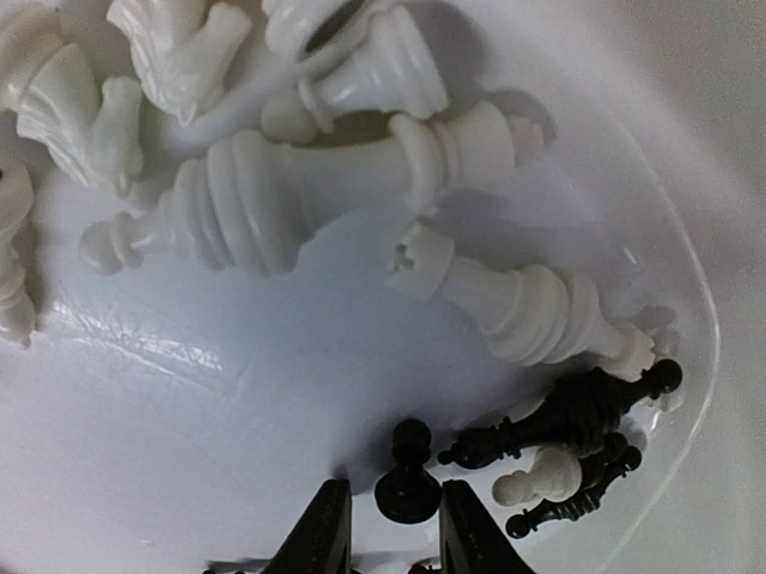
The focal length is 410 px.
Operator: How far from the tips of my gripper is the black pawn @ (408, 495)?
A: 2.7 cm
B: 5.6 cm
C: 1.3 cm
Robot: C: 1.3 cm
Operator: move needed by the fingertips to reach the white pawn @ (389, 74), gripper frame
A: left: 0.2 cm, up: 9.2 cm and back: 1.2 cm
B: left: 0.2 cm, down: 9.2 cm and back: 1.2 cm
Robot: A: left: 0.2 cm, up: 9.2 cm and back: 1.2 cm
